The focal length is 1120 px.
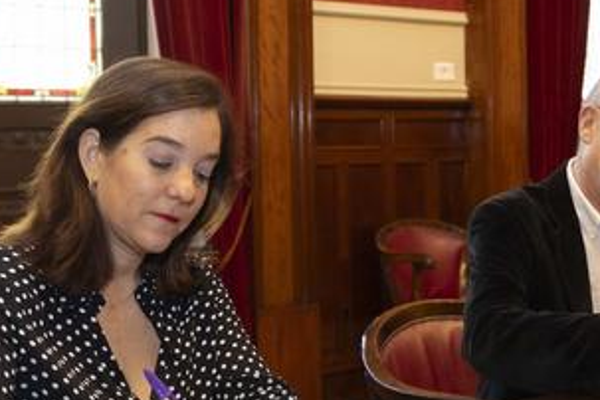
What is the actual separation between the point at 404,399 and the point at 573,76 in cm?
396

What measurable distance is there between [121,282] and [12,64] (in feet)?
9.24

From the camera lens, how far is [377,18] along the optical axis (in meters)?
5.06

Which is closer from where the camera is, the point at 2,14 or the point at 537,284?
the point at 537,284

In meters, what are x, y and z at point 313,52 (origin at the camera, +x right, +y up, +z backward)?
(0.06, 0.63, -4.77)

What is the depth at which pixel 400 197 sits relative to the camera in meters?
5.17

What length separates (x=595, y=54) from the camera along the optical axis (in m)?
6.48

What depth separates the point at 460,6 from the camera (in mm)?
5382

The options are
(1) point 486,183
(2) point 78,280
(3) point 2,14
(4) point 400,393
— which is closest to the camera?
(2) point 78,280

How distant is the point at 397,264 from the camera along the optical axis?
4.63 m

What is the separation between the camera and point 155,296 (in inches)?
70.0

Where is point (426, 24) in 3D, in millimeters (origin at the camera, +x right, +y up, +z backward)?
(596, 824, -5236)

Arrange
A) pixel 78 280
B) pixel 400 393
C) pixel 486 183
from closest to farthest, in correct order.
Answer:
pixel 78 280 → pixel 400 393 → pixel 486 183

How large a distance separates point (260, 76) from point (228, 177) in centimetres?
264

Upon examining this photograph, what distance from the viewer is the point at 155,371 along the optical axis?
172cm

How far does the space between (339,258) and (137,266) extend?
321cm

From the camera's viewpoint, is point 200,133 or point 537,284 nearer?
point 200,133

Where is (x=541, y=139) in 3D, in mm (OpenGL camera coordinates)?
(1193, 299, -5508)

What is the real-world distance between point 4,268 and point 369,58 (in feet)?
11.8

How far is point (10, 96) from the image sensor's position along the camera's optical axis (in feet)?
14.3

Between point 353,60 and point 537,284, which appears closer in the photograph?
point 537,284

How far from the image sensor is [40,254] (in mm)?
1649

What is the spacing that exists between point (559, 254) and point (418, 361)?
351 millimetres
